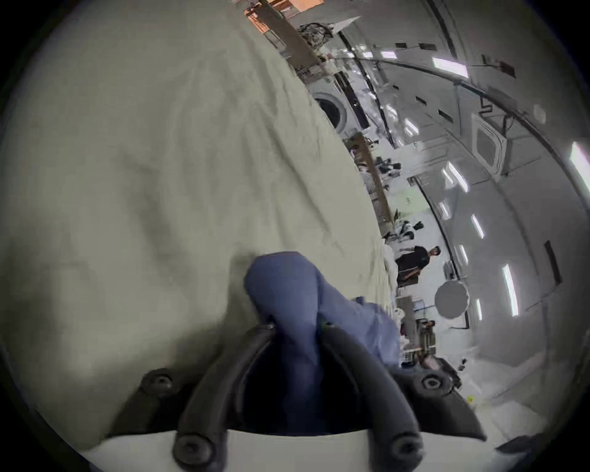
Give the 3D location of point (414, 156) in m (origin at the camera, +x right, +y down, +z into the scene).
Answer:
(4.649, -3.147, 5.410)

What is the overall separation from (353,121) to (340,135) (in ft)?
0.631

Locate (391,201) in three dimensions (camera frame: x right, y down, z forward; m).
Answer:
(3.150, -1.153, 5.123)

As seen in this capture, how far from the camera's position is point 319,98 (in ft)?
3.742

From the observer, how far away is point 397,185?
623.4 cm

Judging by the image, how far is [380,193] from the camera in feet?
6.375

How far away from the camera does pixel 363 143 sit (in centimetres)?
146.4

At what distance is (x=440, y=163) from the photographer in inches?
208.69

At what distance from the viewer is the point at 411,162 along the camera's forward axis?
221.59 inches

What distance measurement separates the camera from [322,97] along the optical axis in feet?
3.696

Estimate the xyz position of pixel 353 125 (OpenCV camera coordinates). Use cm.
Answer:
(51.3, -98.7, 130.0)

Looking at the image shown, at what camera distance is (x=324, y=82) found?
1.002 meters

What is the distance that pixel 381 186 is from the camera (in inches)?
73.20
